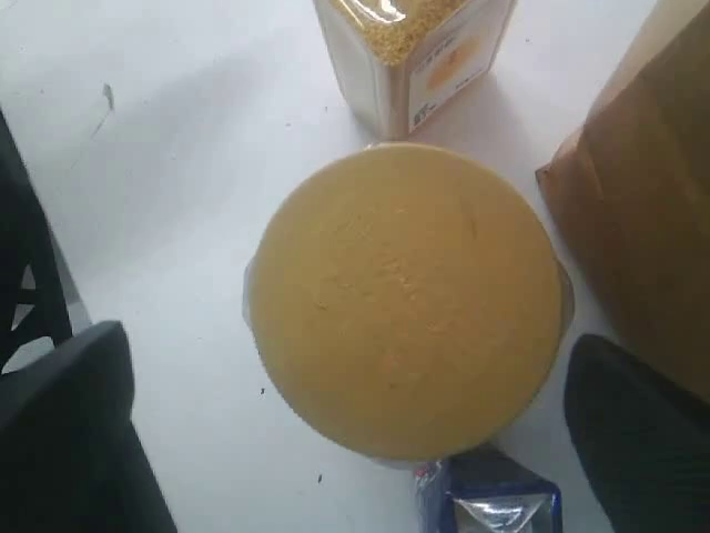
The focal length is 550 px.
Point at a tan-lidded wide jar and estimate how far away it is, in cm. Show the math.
Position in the image: (406, 299)
Edges: (313, 175), (500, 429)
Size in pixels = √((500 − 313)² + (429 − 175)²) = 315 px
Actual size ≈ 8.7 cm
Distance from the camera = focal length × actual size / size in pixels = 550 × 8.7 / 315 = 15.2 cm
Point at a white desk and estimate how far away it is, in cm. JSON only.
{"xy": [168, 168], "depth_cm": 34.1}
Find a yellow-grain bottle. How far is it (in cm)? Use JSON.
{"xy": [415, 50], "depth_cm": 20.9}
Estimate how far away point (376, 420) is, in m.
0.151
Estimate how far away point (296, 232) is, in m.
0.158
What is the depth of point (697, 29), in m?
0.143
